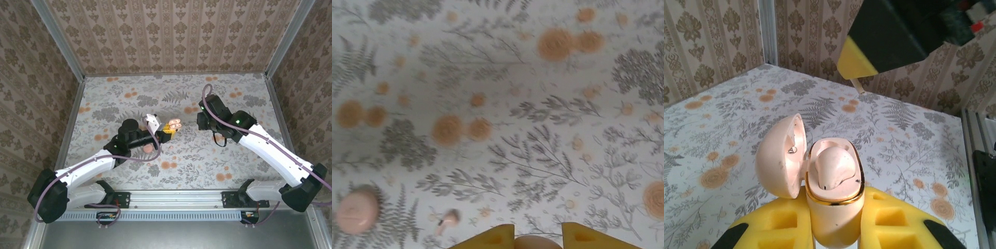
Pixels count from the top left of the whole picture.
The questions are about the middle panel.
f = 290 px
object width the pink disc at x=357, y=211: 4.8 cm
